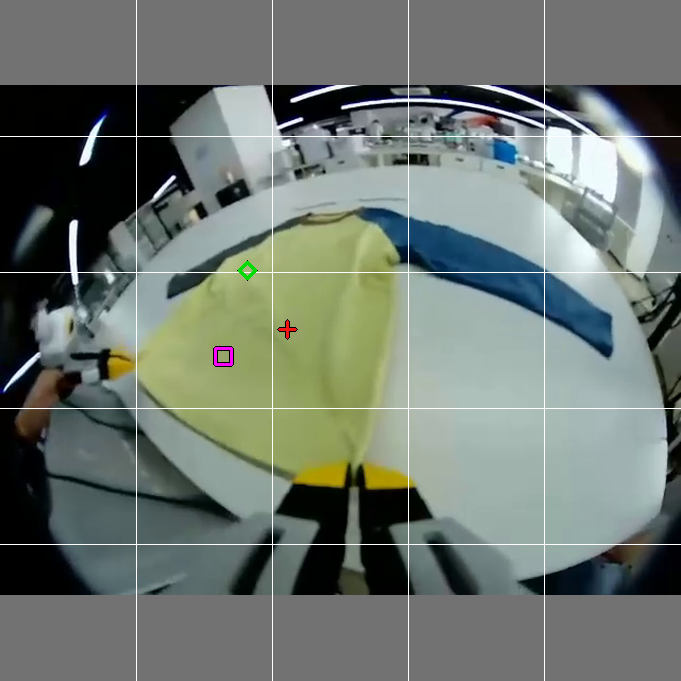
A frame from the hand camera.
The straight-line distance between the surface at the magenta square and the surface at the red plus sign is 2.9 inches.
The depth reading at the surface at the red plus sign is 8.1 inches.
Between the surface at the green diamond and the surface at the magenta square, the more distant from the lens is the surface at the green diamond.
